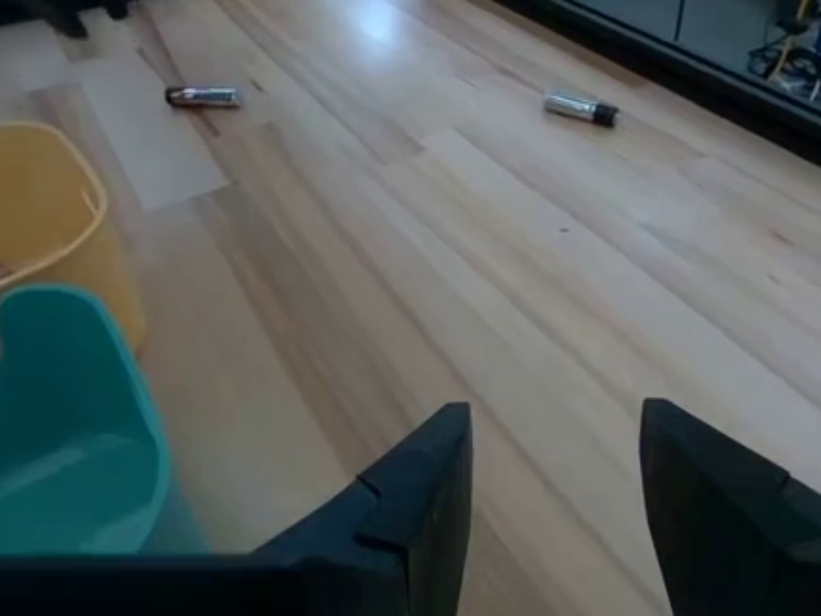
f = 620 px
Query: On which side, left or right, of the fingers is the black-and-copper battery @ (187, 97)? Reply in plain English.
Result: Going by the photo, left.
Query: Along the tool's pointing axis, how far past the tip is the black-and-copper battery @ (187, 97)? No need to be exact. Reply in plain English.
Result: Around 11 in forward.
